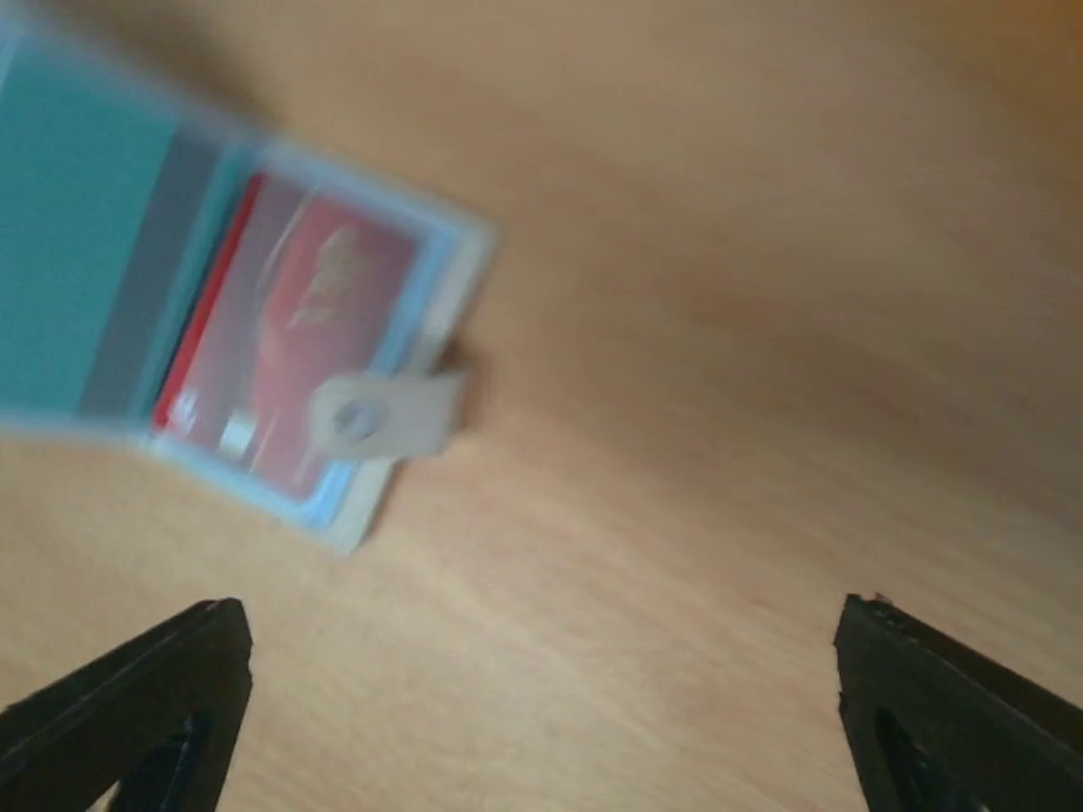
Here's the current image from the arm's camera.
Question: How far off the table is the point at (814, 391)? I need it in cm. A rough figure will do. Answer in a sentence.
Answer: Relative to the table, the height of the point at (814, 391) is 0 cm.

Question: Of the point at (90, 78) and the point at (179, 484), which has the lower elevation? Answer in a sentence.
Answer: Of the point at (90, 78) and the point at (179, 484), the point at (179, 484) is lower.

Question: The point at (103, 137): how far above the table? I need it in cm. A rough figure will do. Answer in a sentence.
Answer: Relative to the table, the height of the point at (103, 137) is 4 cm.

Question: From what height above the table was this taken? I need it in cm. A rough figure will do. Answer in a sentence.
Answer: The lens's height over the table is 19 cm.

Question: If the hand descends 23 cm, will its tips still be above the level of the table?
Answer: no

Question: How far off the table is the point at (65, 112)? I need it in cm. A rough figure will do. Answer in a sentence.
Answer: Measured up from the table, the point at (65, 112) is at 5 cm.

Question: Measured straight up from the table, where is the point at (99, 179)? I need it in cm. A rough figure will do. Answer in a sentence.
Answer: Measured up from the table, the point at (99, 179) is at 4 cm.

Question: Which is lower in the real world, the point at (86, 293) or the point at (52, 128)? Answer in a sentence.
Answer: The one that's lower is the point at (86, 293).

